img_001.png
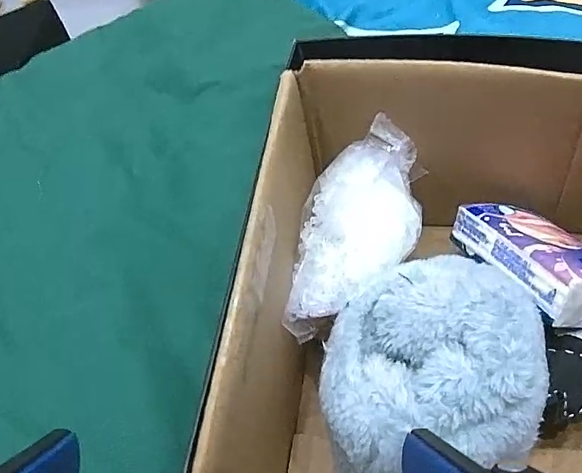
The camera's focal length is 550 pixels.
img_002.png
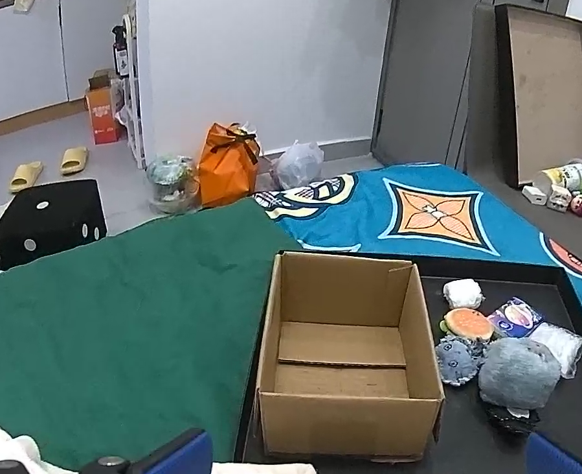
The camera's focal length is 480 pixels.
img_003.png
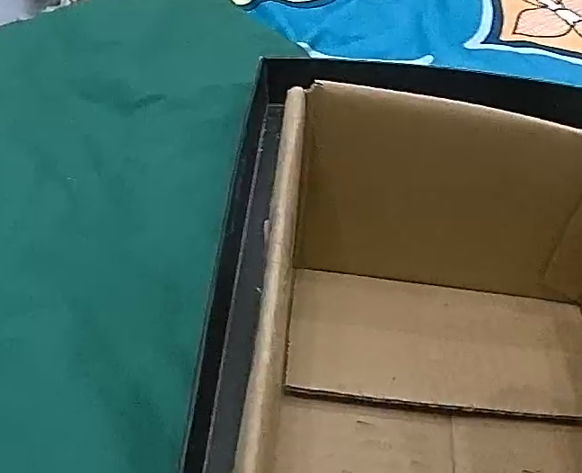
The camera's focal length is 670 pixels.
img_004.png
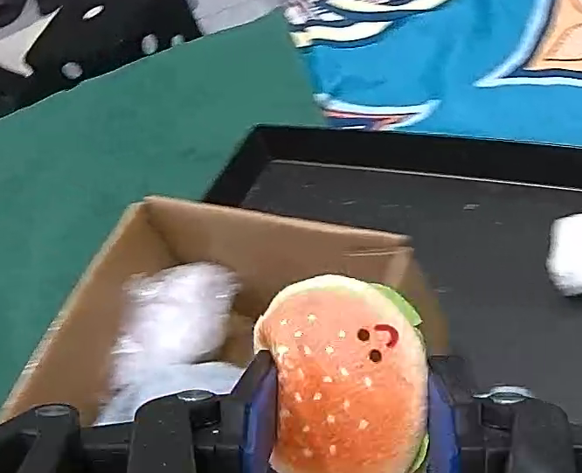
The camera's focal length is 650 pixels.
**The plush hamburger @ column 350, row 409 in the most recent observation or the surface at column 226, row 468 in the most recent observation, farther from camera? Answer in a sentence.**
It's the plush hamburger @ column 350, row 409 in the most recent observation.

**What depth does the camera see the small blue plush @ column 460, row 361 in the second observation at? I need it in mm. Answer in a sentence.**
Its depth is about 494 mm.

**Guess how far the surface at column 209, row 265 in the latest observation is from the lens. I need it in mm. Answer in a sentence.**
I'd say 341 mm.

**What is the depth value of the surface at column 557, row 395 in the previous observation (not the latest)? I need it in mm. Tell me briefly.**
About 256 mm from the camera.

